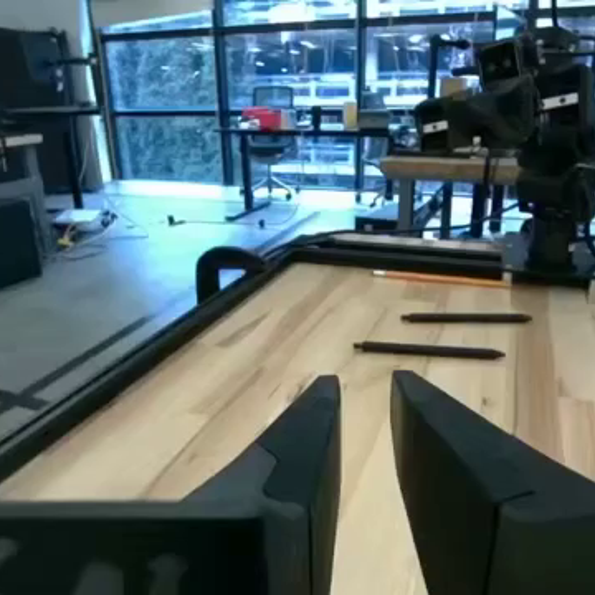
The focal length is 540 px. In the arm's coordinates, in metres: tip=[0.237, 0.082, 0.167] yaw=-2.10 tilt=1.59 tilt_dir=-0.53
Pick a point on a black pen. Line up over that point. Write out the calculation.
Black pen: at (371, 347)
Spot straight below the gripper: below the image
Offset right in the image ≈ 0.047 m
Offset up in the image ≈ 0.397 m
Image right, in the arm's axes = (cos(yaw), sin(yaw)) = (cos(-2.10), sin(-2.10)) = (-0.505, -0.863)
Image up, in the arm's axes = (-sin(yaw), cos(yaw)) = (0.863, -0.505)
Move = offset right × image right + offset up × image up = 0.047 × (-0.505, -0.863) + 0.397 × (0.863, -0.505) = (0.319, -0.241) m
New position = tip + move = (0.237, 0.082) + (0.319, -0.241) = (0.556, -0.159) m
Length of the move = √(0.319² + (-0.241)²) = 0.400 m
Already lined up (within 0.02 m)? 0.400 ≥ 0.02, so no
